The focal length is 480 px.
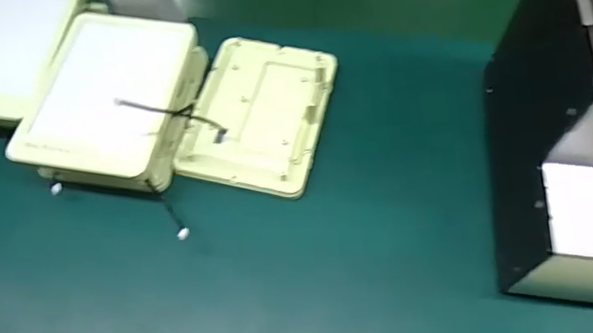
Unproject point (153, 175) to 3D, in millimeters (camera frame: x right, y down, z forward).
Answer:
(-103, 6, 348)

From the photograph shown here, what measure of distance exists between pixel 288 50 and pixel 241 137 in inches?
3.81

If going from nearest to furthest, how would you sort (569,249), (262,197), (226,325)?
1. (569,249)
2. (226,325)
3. (262,197)

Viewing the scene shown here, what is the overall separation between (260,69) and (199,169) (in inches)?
4.05

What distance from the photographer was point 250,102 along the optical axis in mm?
376

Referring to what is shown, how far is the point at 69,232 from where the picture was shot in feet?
1.105

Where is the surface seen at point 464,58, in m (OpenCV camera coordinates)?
(0.143, -0.092, 0.409)

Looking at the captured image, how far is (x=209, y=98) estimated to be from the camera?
38.1 cm

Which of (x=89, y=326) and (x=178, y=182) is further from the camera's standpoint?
(x=178, y=182)

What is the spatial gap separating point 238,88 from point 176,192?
0.322ft

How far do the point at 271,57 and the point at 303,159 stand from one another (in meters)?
0.101

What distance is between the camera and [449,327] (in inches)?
12.48

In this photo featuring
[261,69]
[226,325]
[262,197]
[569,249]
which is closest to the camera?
[569,249]

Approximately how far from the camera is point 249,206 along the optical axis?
0.346 m

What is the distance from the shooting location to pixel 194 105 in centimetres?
38.3

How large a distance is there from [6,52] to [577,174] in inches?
18.42

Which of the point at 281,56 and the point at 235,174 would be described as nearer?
the point at 235,174

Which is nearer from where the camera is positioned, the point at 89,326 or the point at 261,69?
the point at 89,326

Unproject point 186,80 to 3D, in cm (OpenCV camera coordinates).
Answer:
(-9.0, -7.0, 39.3)

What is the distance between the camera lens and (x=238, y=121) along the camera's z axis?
1.210 feet

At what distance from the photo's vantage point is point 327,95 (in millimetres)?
386

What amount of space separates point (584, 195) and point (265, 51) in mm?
260

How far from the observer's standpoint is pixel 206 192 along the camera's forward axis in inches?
13.85
